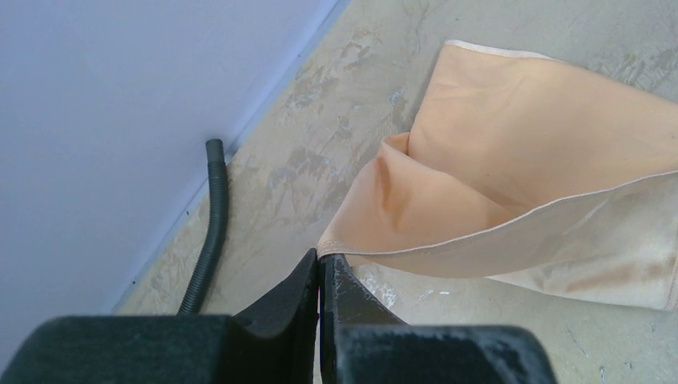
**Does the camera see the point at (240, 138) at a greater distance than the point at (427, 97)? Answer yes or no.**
yes

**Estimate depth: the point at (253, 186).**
approx. 457 millimeters

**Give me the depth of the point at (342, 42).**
approx. 446 millimeters

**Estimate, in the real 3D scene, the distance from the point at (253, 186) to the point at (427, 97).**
approx. 246 millimeters

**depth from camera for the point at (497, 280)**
approx. 328 millimeters

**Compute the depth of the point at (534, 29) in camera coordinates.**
approx. 359 millimeters

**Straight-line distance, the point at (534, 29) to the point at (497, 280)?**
approx. 264 millimeters

